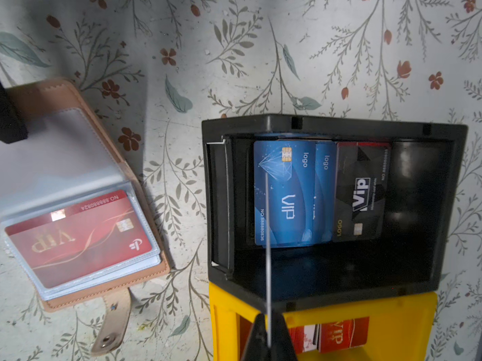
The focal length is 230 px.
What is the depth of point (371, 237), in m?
0.228
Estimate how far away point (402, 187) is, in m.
0.201
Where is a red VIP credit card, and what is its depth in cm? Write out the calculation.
Location: (75, 240)
Opposite edges: (67, 207), (91, 273)
Size in the image = sqrt((91 - 67)^2 + (273 - 207)^2) = 70 px
True size ≈ 5.4 cm
Depth = focal length * true size / size in the image = 230 * 5.4 / 70 = 17.7 cm
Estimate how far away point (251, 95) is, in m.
0.195
